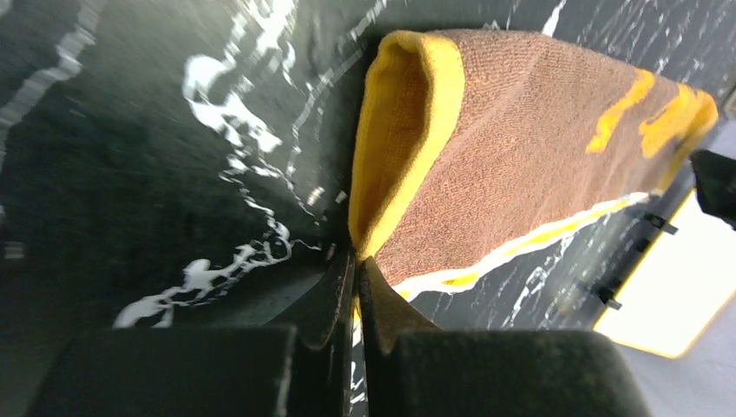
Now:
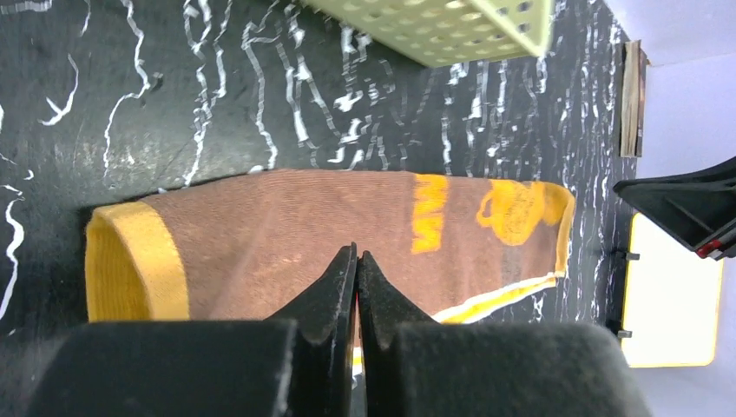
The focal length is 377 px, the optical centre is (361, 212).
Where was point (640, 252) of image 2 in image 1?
[678, 227]
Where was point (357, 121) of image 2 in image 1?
out of view
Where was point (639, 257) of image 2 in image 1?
[674, 232]
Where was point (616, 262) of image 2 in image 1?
[647, 228]
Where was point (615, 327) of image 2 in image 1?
[606, 296]
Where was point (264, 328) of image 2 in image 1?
on the gripper
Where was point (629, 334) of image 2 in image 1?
[618, 306]
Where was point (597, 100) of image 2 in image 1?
out of view
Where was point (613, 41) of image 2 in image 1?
out of view
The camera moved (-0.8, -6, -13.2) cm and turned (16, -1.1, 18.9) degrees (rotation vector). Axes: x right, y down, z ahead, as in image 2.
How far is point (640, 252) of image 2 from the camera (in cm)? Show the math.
Match in image 1: (678, 227)
Lens distortion: small
Corrected for the turn = (678, 227) rotated by (-16, 1.1, -18.9) degrees = (699, 225)
Disparity in x = 699 - 640 = 59 px
Pixels from centre = 699 - 361 = 338 px
Depth = (focal length * move right - pixels from centre * move ahead) / disparity = (377 * (-0.8) - 338 * (-13.2)) / 59 = (-301.6 - (-4461.6)) / 59 = 4160 / 59 = 70.5 cm
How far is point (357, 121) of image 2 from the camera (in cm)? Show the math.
Match in image 1: out of view, so can't triangulate
Estimated depth: about 24.1 cm
